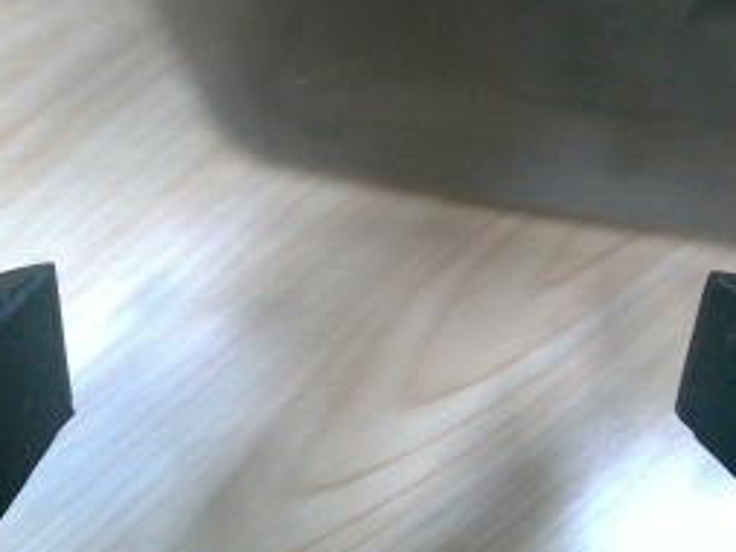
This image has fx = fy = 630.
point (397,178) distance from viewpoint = 153 mm
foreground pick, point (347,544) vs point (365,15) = point (347,544)
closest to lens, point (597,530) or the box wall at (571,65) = point (597,530)
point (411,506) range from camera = 122 mm
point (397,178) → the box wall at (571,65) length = 57 mm
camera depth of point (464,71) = 166 mm
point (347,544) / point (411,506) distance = 14 mm
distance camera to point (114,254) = 144 mm
